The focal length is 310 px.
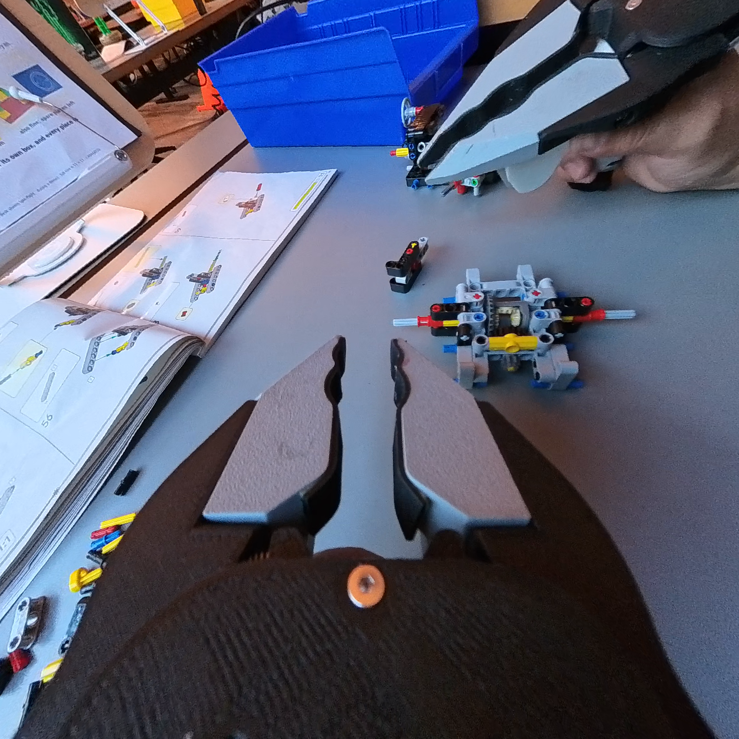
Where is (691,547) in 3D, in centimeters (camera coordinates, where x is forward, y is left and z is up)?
(12.5, -13.0, -7.2)

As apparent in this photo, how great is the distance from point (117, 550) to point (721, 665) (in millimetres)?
189

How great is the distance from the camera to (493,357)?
0.18m

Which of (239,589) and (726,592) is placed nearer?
(239,589)

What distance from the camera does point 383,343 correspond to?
21.7 centimetres

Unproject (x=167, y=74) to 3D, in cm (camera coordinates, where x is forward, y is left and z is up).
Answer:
(144.6, 94.1, 137.7)

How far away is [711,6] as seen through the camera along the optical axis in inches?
5.22

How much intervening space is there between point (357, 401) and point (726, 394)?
0.19 meters

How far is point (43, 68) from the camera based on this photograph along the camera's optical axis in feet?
1.07

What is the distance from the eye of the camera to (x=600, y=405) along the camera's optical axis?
0.16 m

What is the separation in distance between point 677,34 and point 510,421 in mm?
188

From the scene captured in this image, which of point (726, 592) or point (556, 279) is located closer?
point (726, 592)

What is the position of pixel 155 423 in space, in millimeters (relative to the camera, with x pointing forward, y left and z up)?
(226, 156, -39)

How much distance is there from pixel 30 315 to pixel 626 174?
52.4cm

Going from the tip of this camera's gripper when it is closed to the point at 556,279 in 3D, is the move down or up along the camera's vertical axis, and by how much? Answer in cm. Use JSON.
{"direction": "up", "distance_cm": 4.7}

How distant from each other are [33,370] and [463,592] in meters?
0.35

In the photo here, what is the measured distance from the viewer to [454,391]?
3.89 inches

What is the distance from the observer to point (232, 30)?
62.36 inches

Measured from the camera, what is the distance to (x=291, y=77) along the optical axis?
0.36m

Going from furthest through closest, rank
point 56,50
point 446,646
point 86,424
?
1. point 56,50
2. point 86,424
3. point 446,646

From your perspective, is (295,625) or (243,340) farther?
(243,340)

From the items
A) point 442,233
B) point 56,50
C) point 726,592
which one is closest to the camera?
point 726,592

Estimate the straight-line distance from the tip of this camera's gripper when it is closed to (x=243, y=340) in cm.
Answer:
14.3

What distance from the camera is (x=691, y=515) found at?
5.13 inches

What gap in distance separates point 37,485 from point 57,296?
10.84 inches

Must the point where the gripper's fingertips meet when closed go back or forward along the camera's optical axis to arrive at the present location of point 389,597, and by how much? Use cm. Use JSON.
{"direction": "back", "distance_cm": 10.4}

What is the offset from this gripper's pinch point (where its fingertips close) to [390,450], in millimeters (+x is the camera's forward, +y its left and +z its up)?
(23, -12, -61)
